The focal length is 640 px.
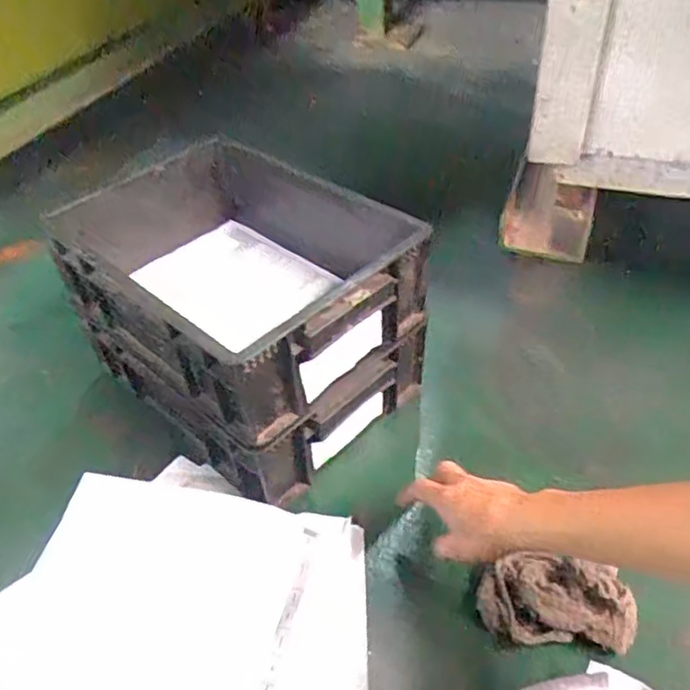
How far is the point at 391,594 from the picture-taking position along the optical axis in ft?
1.880

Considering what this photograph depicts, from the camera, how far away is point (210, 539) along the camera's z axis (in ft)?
2.012

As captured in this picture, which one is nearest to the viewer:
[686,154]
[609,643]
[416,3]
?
[609,643]

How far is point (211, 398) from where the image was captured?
0.556 metres

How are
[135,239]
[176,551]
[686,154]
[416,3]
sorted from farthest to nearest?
[416,3], [135,239], [686,154], [176,551]

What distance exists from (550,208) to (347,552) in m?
0.496

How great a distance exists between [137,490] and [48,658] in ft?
0.546

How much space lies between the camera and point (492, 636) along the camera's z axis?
54.3 centimetres

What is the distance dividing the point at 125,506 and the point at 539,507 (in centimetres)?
40.6

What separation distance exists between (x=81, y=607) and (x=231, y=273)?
0.406 metres

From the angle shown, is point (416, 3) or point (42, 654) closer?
point (42, 654)

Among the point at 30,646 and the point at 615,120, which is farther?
the point at 615,120

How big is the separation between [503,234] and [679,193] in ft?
0.655

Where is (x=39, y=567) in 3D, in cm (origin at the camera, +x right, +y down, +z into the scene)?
(-28.6, 20.8, 60.1)

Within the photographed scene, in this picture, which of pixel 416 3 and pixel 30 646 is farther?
pixel 416 3

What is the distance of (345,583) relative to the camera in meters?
0.581

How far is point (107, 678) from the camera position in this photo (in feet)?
1.764

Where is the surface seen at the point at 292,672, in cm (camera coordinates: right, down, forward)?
(-4.3, 27.0, 53.1)

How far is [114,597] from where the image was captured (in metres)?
0.585

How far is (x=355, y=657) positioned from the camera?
0.539 meters

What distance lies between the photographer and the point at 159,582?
0.595m

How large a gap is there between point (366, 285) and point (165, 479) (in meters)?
0.299

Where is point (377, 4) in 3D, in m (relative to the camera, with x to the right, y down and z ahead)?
(0.079, -0.813, 1.536)
